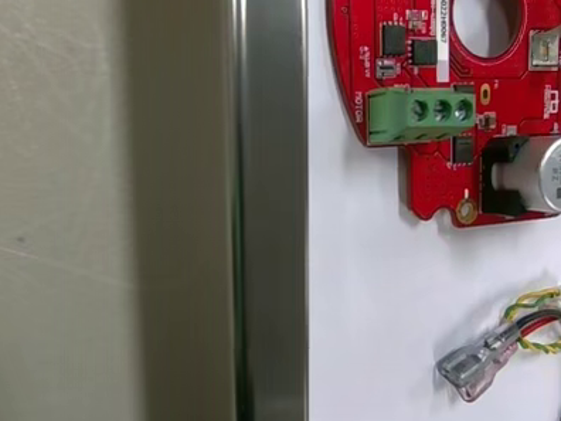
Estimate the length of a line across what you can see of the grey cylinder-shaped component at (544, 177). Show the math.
True size ≈ 1.5 cm
Edges: (544, 136), (544, 211)
Size in the image = 211 − 136 = 75 px
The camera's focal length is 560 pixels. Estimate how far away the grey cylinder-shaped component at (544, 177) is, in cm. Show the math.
Distance = focal length × true size / size in the image = 560 × 1.5 / 75 = 11.2 cm
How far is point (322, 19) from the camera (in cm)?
10.8
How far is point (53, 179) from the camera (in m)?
0.087
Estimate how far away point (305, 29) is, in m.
0.074
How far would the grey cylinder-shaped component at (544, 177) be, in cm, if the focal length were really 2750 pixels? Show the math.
Distance = focal length × true size / size in the image = 2750 × 1.5 / 75 = 55.0 cm
